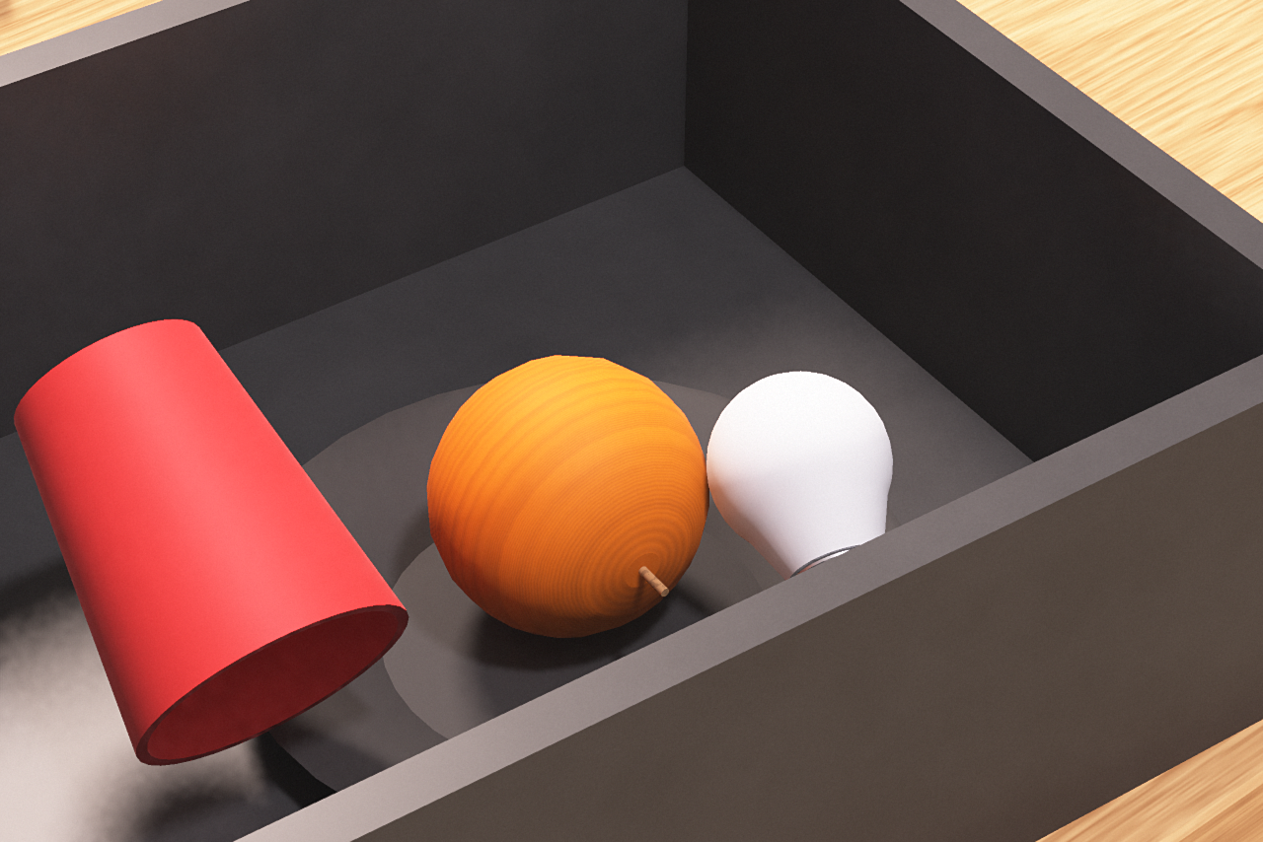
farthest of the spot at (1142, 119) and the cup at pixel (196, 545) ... The spot at (1142, 119)
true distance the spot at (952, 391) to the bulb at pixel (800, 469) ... 14 cm
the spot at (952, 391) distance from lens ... 97 cm
